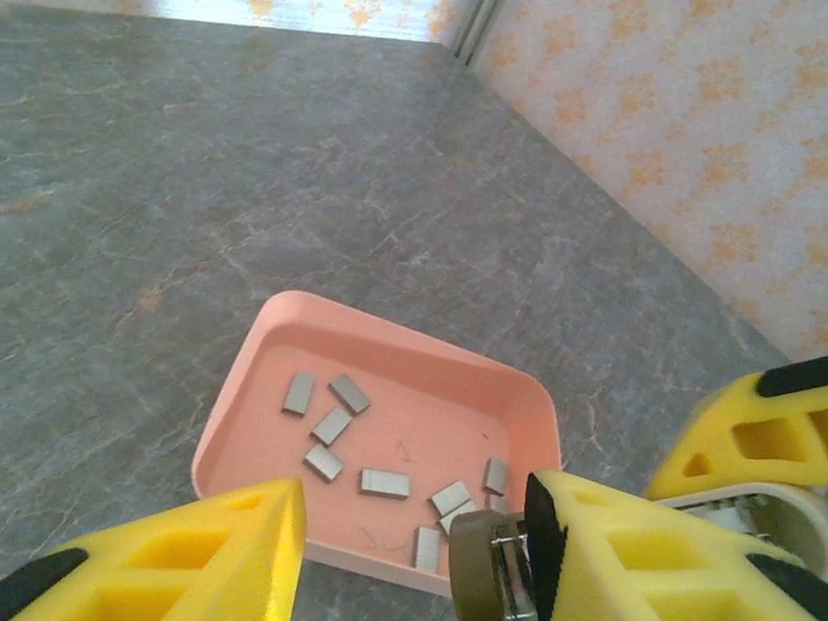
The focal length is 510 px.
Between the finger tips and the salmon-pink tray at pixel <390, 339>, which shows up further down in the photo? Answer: The finger tips.
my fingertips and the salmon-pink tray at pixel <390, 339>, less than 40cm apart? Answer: Yes.
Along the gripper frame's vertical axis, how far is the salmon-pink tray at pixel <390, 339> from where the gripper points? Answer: 7.6cm down.
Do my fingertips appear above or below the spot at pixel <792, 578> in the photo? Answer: Above.
